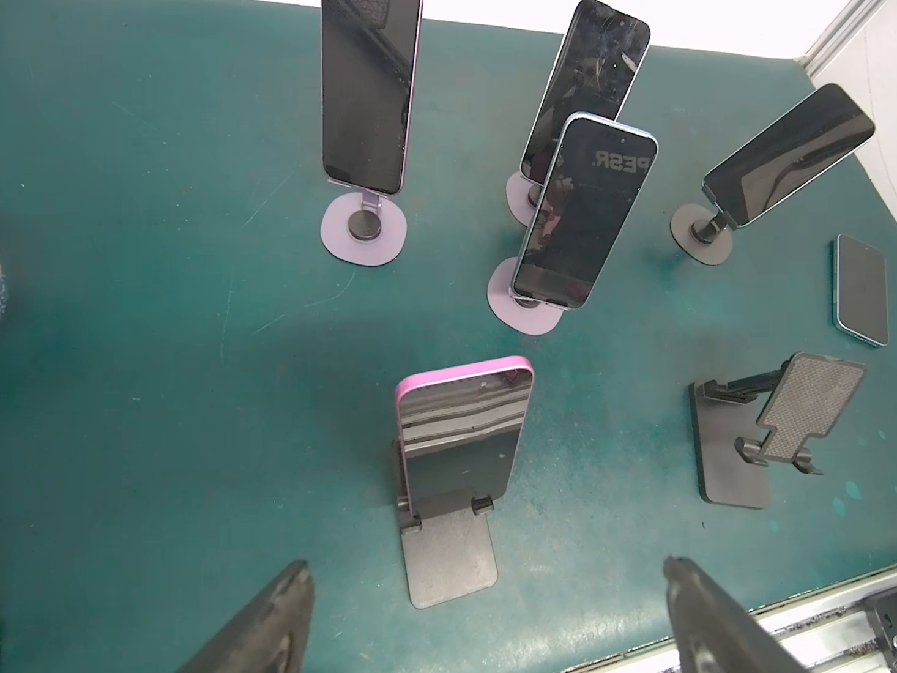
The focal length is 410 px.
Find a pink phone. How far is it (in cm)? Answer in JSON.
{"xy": [459, 406], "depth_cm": 21.1}
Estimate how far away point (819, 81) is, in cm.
75.1
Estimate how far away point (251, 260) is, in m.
0.38
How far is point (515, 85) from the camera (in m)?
0.54
